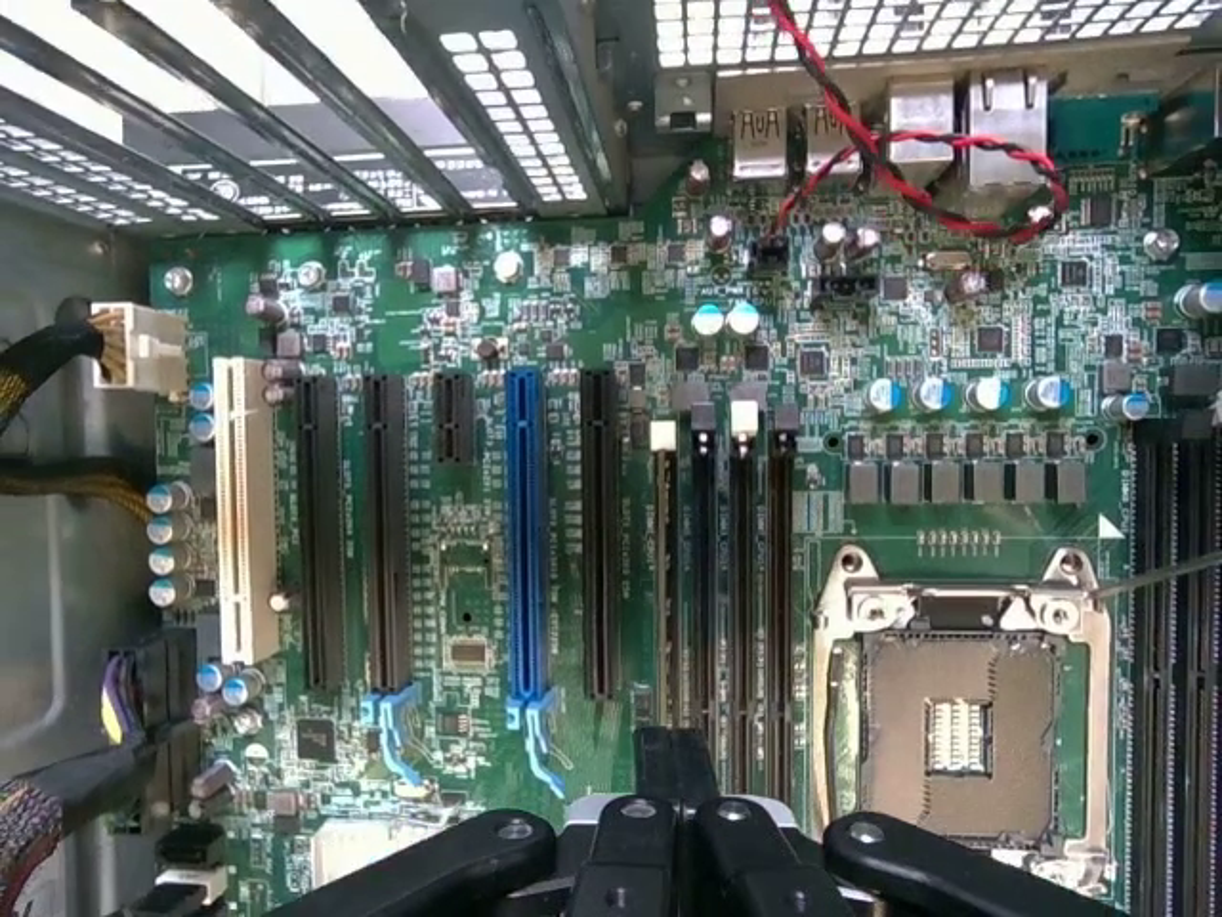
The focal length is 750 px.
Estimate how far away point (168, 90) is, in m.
0.135
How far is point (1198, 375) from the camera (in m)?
0.187
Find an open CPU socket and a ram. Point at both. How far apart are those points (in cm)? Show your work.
Open CPU socket: at (963, 734), depth ~ 20.2 cm
Ram: at (665, 574), depth ~ 20.7 cm
Offset across the image ~ 9.1 cm
Depth offset = 20.7 - 20.2 = 0.5 cm
Distance = sqrt(offset across the image**2 + depth offset**2) = sqrt(9.1**2 + 0.5**2) = 9.1 cm
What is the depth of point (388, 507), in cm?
21.2
